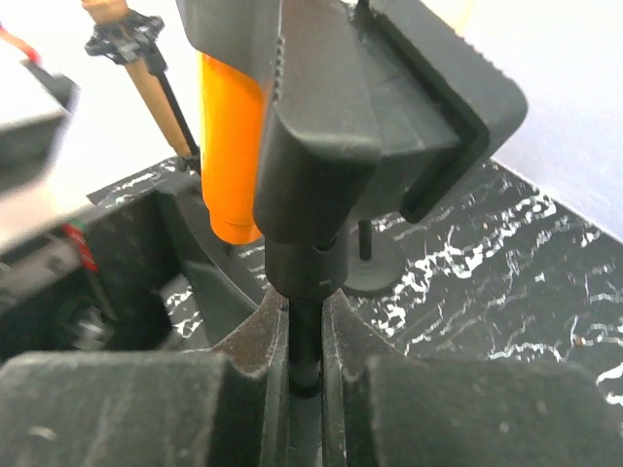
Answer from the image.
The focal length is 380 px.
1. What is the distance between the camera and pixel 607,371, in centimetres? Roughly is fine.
around 42 centimetres
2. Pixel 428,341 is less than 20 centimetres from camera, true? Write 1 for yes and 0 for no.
0
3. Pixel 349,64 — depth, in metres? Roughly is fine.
around 0.06 metres
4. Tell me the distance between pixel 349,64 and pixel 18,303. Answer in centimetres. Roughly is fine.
around 15 centimetres
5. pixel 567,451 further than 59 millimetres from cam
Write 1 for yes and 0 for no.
0
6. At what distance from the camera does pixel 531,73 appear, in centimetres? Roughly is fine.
around 53 centimetres
